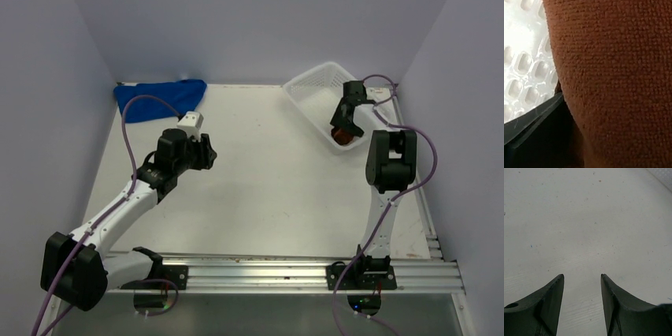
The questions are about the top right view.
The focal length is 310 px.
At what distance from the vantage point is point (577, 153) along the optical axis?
0.140 meters

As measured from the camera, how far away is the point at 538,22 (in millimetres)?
158

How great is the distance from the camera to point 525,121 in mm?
108

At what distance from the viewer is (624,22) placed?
8.4 cm

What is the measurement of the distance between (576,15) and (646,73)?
2.6 centimetres

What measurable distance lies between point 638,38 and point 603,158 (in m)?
0.041

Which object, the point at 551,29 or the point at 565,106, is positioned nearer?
the point at 551,29

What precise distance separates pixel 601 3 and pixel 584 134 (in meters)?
0.045

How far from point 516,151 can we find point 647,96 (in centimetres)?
3.9

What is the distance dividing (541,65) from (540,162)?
67 mm

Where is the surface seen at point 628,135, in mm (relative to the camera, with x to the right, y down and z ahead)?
(13, 16, 94)

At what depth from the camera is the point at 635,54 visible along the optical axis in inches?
3.39

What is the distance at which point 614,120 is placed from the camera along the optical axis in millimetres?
94

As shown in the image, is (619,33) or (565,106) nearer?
(619,33)

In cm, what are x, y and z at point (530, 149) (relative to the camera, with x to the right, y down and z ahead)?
(-1.7, 2.0, 9.9)

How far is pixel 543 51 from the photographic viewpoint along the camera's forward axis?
0.163 m

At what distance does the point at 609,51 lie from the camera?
8.9cm

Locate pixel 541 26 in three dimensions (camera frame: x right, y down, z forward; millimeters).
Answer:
(-23, -29, 159)

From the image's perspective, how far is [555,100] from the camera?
13.3cm
